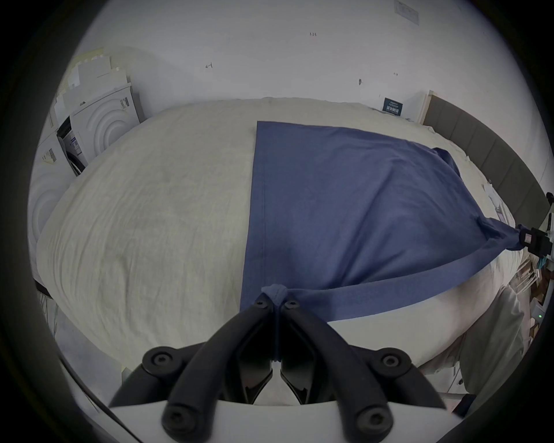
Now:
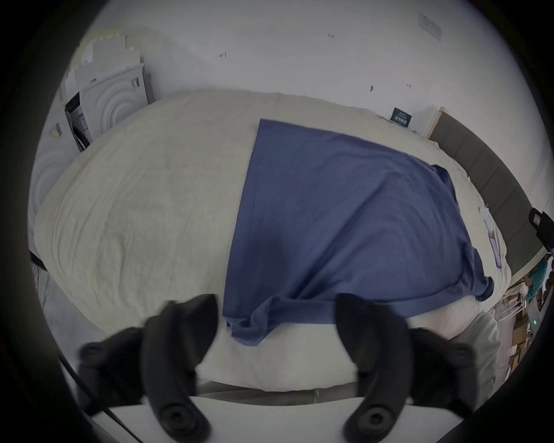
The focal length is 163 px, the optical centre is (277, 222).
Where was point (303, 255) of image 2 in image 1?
[327, 255]
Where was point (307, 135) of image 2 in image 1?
[307, 133]
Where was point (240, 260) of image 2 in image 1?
[259, 269]
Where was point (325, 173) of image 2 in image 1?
[333, 167]
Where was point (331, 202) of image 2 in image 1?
[345, 195]
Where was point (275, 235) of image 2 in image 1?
[293, 237]
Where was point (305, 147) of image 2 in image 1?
[308, 144]
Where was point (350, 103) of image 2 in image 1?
[341, 99]
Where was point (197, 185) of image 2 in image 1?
[200, 194]
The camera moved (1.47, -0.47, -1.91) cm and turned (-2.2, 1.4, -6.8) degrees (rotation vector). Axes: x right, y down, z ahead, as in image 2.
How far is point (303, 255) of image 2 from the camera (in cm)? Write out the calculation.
Same point in image 1: (327, 255)
Lens distortion: small
Corrected for the turn = (327, 255) rotated by (2.2, -1.4, 6.8) degrees = (319, 254)
Parallax in x = 319 - 303 = 16 px
Pixels from centre = 319 - 277 = 42 px
Depth = (focal length · move right - pixels from centre · move ahead) / parallax = (163 · 1.47 - 42 · (-1.91)) / 16 = (239.61 - (-80.22)) / 16 = 319.83 / 16 = 20.0 cm
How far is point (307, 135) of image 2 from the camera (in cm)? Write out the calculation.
Same point in image 1: (307, 133)
Lens distortion: too large to triangulate
Depth ≈ 37.3 cm
